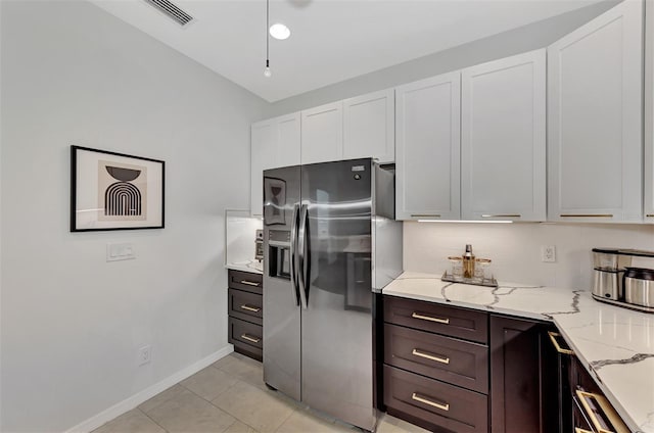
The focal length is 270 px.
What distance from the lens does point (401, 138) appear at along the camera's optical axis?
6.74 ft

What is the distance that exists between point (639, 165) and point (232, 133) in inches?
116

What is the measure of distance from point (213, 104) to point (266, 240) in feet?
4.82

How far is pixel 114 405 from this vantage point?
1.87 meters

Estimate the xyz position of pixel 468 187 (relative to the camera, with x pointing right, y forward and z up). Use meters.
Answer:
(0.96, 1.82, 0.20)

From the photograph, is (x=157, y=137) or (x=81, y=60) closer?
(x=81, y=60)

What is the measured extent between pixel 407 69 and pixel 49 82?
2554 mm

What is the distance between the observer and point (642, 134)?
1.29 meters

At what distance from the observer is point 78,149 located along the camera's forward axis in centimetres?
167

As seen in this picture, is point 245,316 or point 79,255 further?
point 245,316

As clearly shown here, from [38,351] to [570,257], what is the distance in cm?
337

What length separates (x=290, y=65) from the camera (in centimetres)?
245

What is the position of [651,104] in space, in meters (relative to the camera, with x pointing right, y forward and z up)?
(1.51, 1.25, 0.52)

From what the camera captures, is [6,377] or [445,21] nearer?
[6,377]

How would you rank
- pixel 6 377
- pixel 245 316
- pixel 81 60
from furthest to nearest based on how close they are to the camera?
pixel 245 316 > pixel 81 60 > pixel 6 377

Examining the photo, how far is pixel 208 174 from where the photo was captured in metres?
2.54

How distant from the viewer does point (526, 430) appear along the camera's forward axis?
141cm

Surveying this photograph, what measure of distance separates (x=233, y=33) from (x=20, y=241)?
6.24 feet

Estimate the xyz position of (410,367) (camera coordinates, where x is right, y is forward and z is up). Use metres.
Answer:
(0.54, 1.73, -0.98)

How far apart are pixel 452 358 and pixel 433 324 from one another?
8.4 inches

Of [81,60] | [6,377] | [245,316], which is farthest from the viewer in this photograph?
[245,316]

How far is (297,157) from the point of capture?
2.58m

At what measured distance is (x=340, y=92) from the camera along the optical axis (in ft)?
9.02
